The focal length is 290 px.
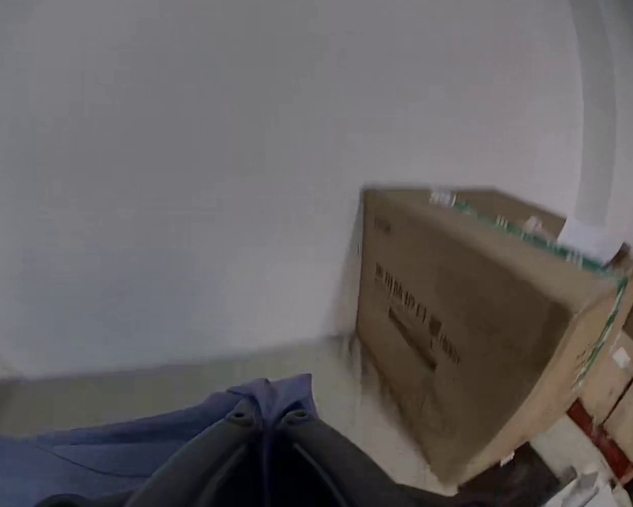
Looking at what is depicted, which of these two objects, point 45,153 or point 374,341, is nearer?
point 45,153

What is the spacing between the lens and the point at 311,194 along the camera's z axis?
0.738 meters

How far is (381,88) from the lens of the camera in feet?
2.209

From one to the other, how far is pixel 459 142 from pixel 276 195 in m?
0.585

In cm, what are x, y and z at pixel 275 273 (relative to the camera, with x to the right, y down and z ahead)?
(-11.2, 5.6, 79.7)

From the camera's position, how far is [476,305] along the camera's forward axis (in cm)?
43.7

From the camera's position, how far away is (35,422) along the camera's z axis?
0.470 metres

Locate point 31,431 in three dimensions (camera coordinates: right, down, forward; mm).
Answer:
(-813, 513, 439)

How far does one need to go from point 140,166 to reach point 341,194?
1.663 ft

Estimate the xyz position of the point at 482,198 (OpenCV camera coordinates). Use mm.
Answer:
(524, -178, 817)

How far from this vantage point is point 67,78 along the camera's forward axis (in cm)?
41.8

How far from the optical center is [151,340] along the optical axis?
74.9cm

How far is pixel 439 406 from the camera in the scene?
52.7cm

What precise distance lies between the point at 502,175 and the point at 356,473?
1107mm

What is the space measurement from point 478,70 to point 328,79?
51.4 cm

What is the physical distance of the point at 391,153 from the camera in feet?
2.471

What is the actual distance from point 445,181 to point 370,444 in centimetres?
75.5

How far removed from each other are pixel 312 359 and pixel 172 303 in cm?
45.1

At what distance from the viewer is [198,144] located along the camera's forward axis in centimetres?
60.0

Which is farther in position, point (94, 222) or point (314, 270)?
point (314, 270)

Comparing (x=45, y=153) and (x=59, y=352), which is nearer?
(x=45, y=153)
